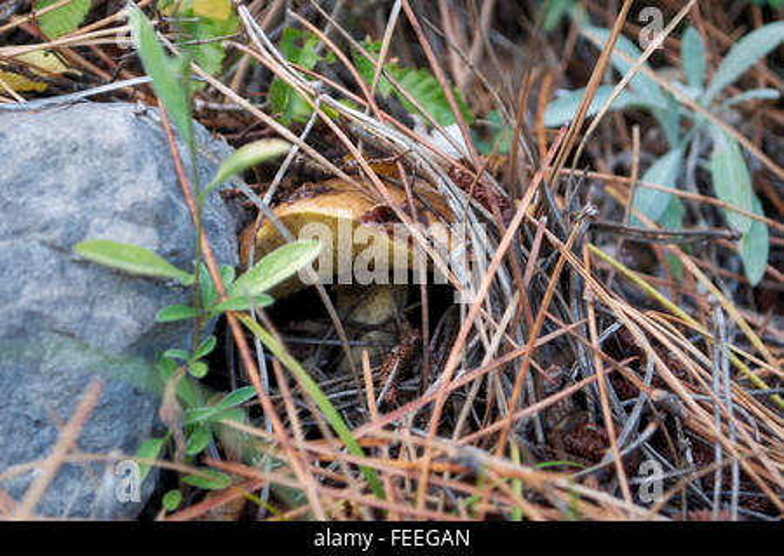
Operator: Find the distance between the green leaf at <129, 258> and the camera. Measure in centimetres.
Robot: 30 cm
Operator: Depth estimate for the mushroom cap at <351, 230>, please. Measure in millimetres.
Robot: 348 mm
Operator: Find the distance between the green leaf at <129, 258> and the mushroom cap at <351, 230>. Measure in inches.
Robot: 3 in
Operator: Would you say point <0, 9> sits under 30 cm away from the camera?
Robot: no
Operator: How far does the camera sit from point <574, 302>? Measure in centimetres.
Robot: 37 cm
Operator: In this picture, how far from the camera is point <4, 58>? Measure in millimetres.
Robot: 389 mm
